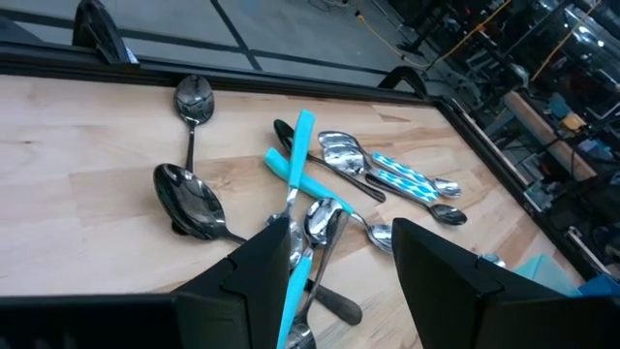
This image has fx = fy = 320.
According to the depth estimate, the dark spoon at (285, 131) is 34.2 cm from the camera.
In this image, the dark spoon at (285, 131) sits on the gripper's left.
